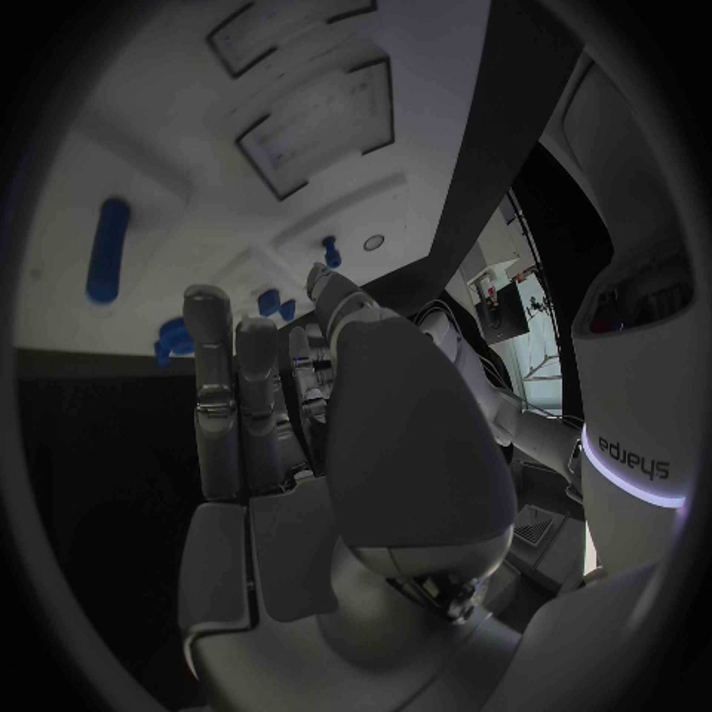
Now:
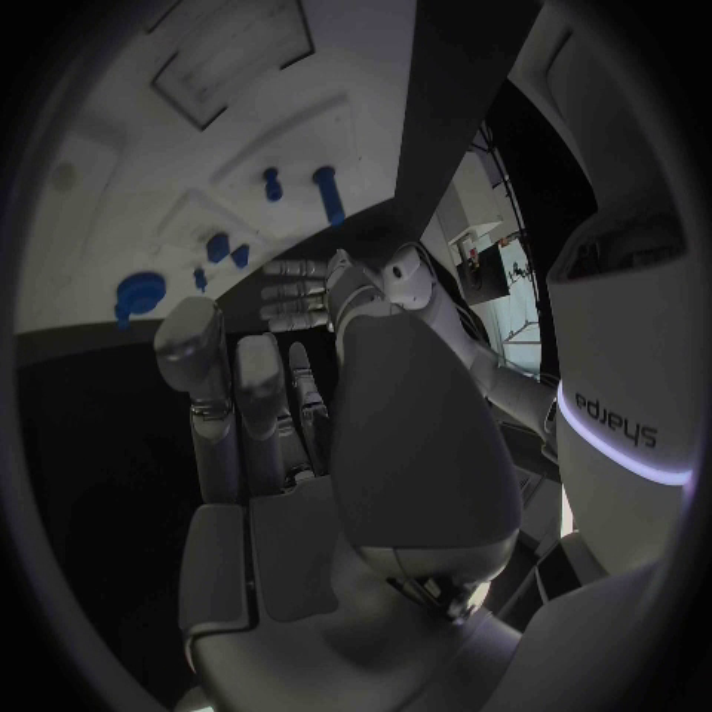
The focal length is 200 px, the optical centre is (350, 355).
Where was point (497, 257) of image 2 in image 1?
[515, 293]
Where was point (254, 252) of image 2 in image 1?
[300, 307]
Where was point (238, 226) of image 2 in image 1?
[289, 283]
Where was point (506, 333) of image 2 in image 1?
[526, 369]
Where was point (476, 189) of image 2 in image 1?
[493, 228]
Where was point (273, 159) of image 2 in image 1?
[333, 228]
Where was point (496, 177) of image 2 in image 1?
[510, 213]
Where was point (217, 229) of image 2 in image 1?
[270, 285]
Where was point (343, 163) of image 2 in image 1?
[391, 232]
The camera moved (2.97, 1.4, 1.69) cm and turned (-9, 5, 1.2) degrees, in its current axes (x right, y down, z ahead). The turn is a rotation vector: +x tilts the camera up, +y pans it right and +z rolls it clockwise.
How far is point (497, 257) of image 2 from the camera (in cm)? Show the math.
Match in image 1: (515, 293)
Lens distortion: too large to triangulate
Depth: about 124.2 cm
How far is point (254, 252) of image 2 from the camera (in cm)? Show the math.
Match in image 1: (300, 307)
Lens distortion: too large to triangulate
Depth: about 22.6 cm
